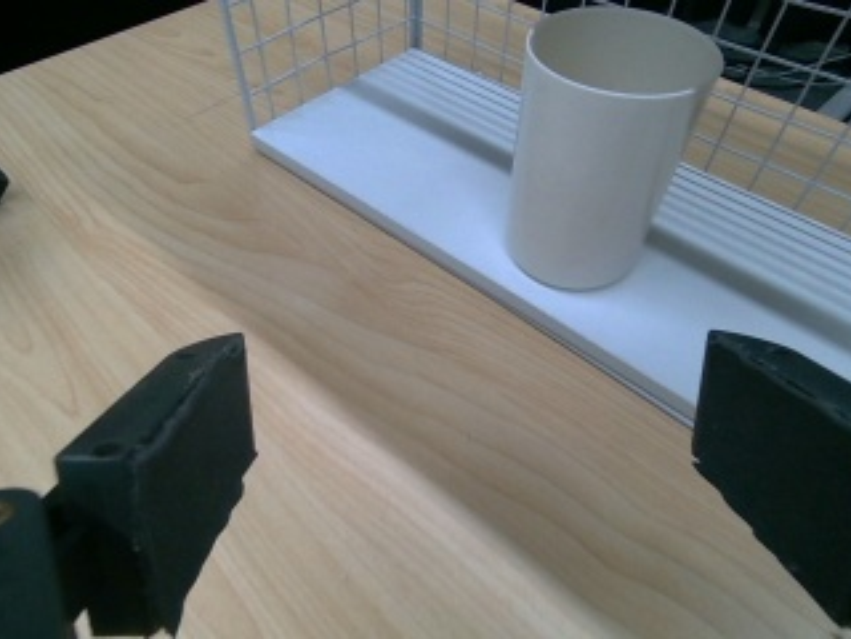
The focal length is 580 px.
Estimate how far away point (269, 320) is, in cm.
28.6
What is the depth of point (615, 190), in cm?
22.5
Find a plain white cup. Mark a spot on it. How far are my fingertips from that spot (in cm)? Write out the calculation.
Where the fingertips would meet: at (467, 353), depth ≈ 11.2 cm
Plain white cup: at (623, 67), depth ≈ 25.0 cm
Ahead = object depth − fingertip depth = 25.0 − 11.2 = 13.8 cm
Right of the fingertips ≈ 7.9 cm
Down from the fingertips ≈ -11.6 cm
Distance = √(ahead² + right² + down²) = √(13.8² + 7.9² + (-11.6)²) = 19.7 cm
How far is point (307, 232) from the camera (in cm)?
32.6
